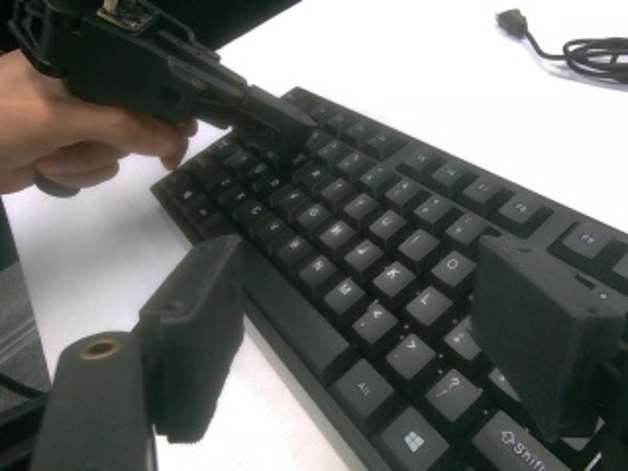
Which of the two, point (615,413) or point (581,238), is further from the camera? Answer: point (581,238)
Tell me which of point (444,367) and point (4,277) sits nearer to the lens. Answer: point (444,367)
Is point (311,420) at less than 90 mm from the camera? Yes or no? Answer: no
